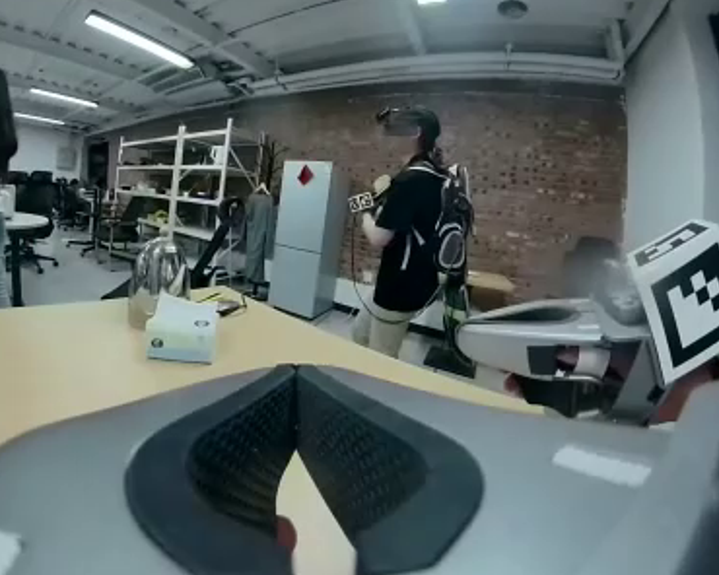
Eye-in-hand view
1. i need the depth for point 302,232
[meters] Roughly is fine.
2.6 m
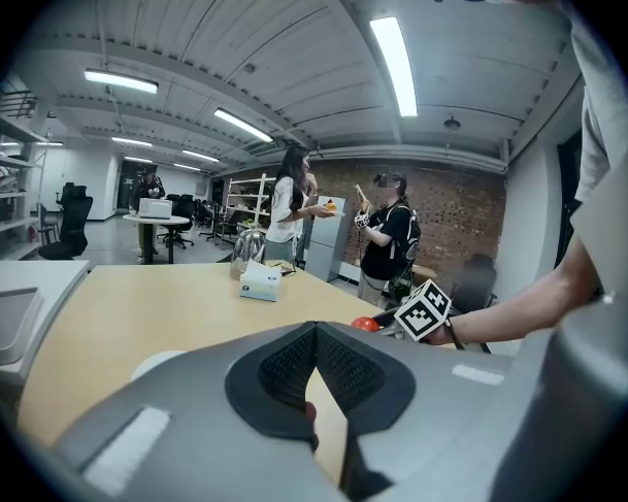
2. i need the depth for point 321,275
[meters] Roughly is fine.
2.7 m
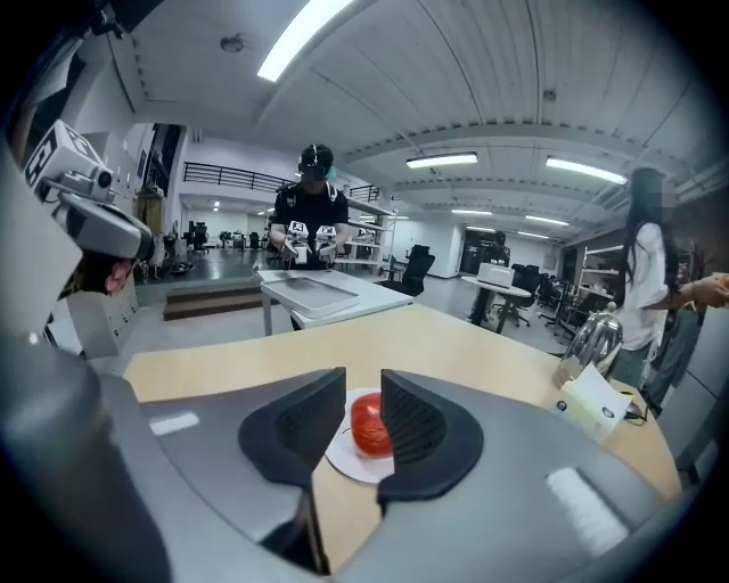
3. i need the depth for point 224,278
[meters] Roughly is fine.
2.3 m
